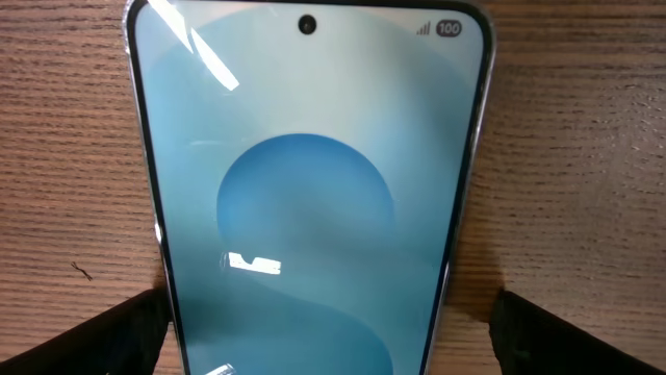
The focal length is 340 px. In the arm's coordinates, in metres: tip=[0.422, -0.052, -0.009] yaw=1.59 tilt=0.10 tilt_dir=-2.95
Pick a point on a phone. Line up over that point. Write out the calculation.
Phone: pixel (310, 99)
Where the gripper would land: (330, 307)
Error right in the image ≈ -0.004 m
Error up in the image ≈ 0.058 m
Image right, in the arm's axes = (cos(yaw), sin(yaw)) = (cos(1.59), sin(1.59)) = (-0.019, 1.000)
Image up, in the arm's axes = (-sin(yaw), cos(yaw)) = (-1.000, -0.019)
Move = error right · image right + error up · image up = -0.004 · (-0.019, 1.000) + 0.058 · (-1.000, -0.019) = (-0.058, -0.005) m
Goal = tip + move = (0.422, -0.052) + (-0.058, -0.005) = (0.364, -0.057) m
Length of the move = √((-0.058)² + (-0.005)²) = 0.058 m
Lined up already (within 0.02 m)? 0.058 ≥ 0.02, so no
